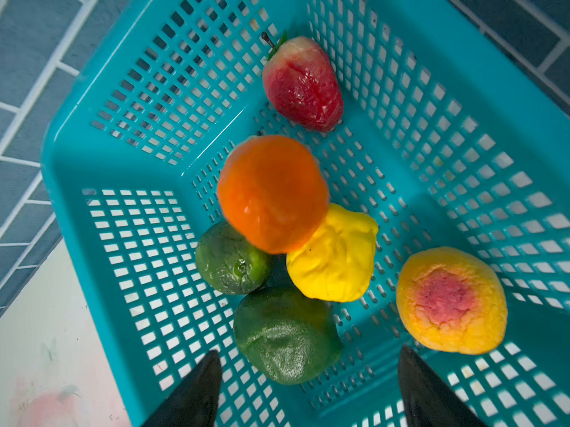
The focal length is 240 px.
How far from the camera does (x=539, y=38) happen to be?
0.173 metres

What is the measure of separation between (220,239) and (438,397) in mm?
159

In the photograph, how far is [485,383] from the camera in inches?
5.38

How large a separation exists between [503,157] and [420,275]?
0.074m

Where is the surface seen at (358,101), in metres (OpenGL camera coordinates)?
(0.063, 0.087, -0.200)

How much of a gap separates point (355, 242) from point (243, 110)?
18.3 cm

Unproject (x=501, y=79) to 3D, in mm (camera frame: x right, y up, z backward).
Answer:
(88, 51, -92)

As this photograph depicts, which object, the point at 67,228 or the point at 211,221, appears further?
the point at 211,221

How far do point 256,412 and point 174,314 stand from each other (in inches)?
3.96

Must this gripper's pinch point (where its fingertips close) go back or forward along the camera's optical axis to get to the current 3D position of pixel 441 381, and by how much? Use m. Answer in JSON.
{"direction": "back", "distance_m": 0.024}

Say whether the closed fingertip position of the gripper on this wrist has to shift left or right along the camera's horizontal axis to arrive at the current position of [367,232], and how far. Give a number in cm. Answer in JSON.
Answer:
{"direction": "right", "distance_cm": 4.7}

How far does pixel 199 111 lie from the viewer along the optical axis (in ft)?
0.818

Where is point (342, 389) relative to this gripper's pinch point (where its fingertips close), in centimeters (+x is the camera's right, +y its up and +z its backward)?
(4.3, -9.1, -11.0)

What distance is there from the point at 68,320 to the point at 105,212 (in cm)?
26.5

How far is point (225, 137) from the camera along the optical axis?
0.269 meters

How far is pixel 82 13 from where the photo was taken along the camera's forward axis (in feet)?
0.777

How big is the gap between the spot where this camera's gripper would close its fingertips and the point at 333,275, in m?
0.064

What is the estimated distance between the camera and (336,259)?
0.492 feet

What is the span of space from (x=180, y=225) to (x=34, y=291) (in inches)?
13.28

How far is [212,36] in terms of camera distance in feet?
0.667

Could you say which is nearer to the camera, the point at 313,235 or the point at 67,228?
the point at 313,235

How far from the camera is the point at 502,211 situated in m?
0.119

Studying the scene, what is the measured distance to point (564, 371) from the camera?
11.3cm

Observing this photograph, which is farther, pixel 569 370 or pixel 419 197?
pixel 419 197

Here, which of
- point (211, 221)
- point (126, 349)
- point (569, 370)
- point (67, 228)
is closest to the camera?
point (569, 370)

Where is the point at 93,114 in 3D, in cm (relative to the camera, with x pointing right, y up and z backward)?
(-15.4, 7.5, -21.2)

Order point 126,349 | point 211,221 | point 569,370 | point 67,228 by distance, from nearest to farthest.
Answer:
point 569,370 < point 126,349 < point 67,228 < point 211,221
